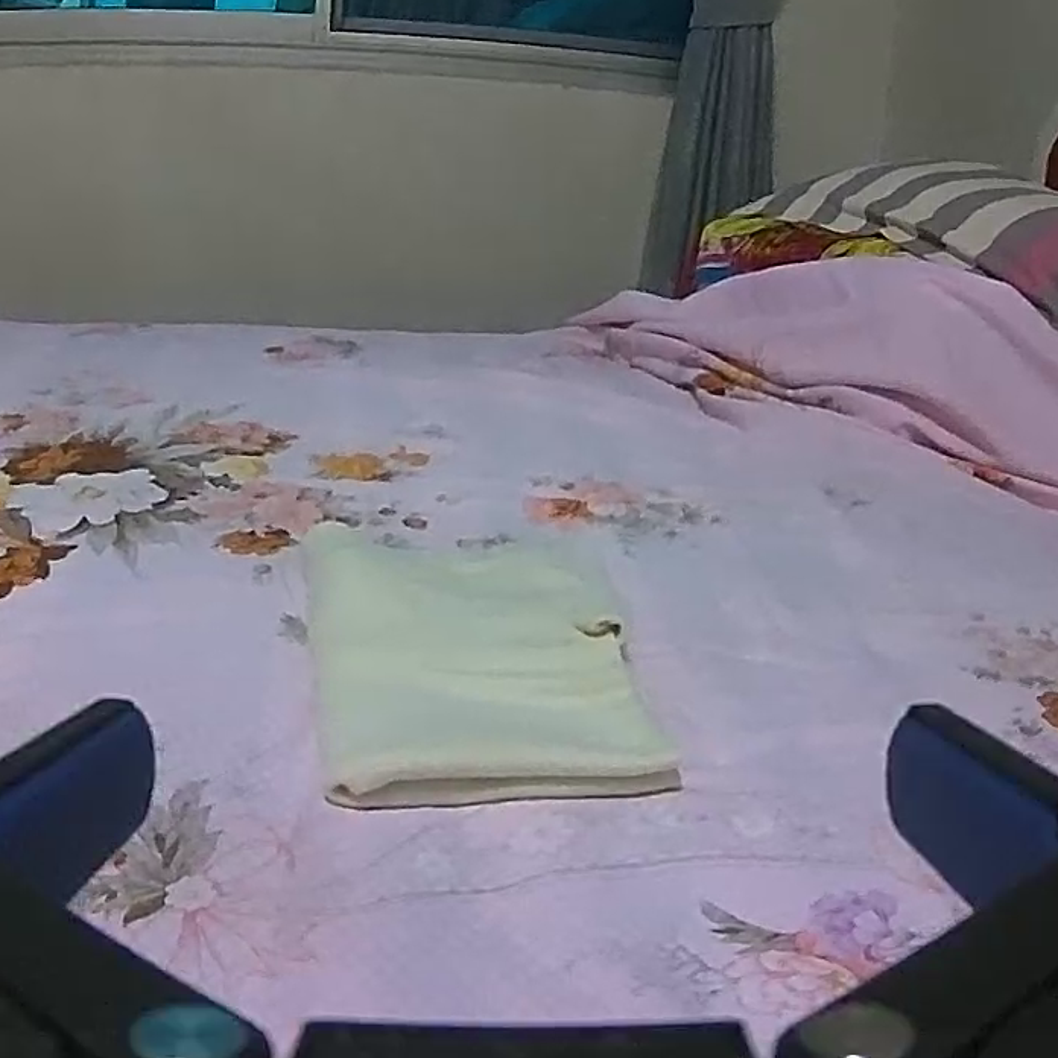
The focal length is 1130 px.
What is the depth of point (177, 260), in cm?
208.1
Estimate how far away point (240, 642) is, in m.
0.66
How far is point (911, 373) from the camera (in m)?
1.12
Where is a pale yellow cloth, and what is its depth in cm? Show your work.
Pixel: (488, 683)
Opposite edges: (313, 671), (624, 652)
Size in pixels = sqrt((624 - 313)^2 + (671 - 652)^2) = 312 px
True size: about 17.6 cm
Depth = focal length * true size / size in pixels = 1130 * 17.6 / 312 = 63.7 cm
